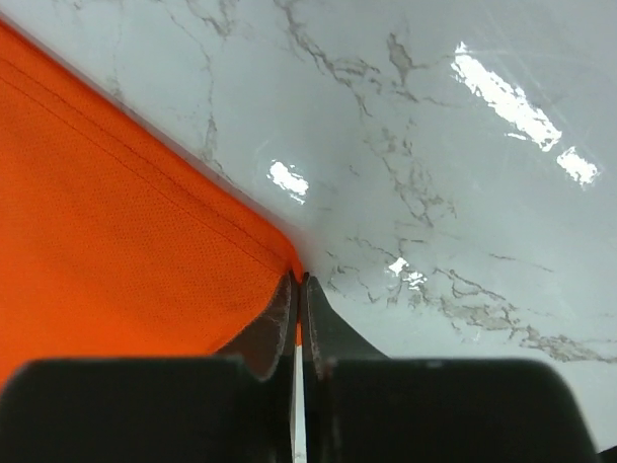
### From the camera's point of view, which is nearer: the spot at <323, 269> or the spot at <330, 63>?
the spot at <330, 63>

### How far does the camera sit from the spot at <571, 280>? Round it.
13 centimetres

### What depth would a depth sensor at the camera report for the spot at <22, 18>? Round it.
13 centimetres

### between the spot at <449, 83> and the spot at <304, 228> which is further from camera
the spot at <304, 228>

### What distance is the spot at <519, 198> from the camera at? Round it.
12 centimetres

### Using depth, how far is the spot at <304, 228> from the spot at <519, 198>? Round it.
7 centimetres

